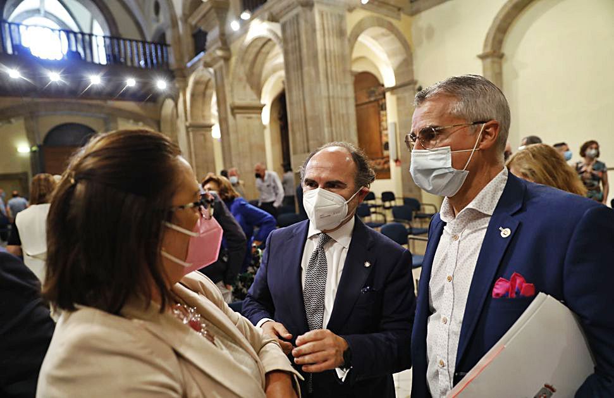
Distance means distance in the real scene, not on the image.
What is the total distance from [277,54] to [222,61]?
7.61 ft

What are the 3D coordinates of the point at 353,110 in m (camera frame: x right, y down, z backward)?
(1.02, -1.93, -8.13)

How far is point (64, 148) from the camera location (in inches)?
620

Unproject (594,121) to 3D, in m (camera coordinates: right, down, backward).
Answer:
(5.38, -1.44, -6.96)

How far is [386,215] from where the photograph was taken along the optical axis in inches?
425

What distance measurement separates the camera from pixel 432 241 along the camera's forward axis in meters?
1.47

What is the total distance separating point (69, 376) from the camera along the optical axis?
707 mm

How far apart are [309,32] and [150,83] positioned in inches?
363

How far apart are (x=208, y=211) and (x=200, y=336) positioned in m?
0.39

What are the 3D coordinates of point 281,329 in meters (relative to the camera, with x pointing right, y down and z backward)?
(-0.10, 0.52, -1.47)

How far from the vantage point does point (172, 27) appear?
14086 millimetres

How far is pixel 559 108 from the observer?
738 centimetres

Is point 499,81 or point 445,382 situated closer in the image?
point 445,382

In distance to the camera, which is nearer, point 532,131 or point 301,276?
point 301,276

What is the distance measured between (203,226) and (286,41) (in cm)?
812

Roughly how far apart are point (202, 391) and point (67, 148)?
18.2m

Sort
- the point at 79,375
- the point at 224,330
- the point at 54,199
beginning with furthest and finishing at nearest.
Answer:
the point at 224,330
the point at 54,199
the point at 79,375

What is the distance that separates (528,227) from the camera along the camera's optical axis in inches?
43.9

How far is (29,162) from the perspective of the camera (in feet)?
50.0

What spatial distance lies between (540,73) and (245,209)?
702 centimetres

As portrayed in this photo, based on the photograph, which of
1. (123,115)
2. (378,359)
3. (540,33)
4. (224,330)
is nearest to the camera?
(224,330)

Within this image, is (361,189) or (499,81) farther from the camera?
(499,81)

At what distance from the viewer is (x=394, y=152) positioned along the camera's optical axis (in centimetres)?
1044
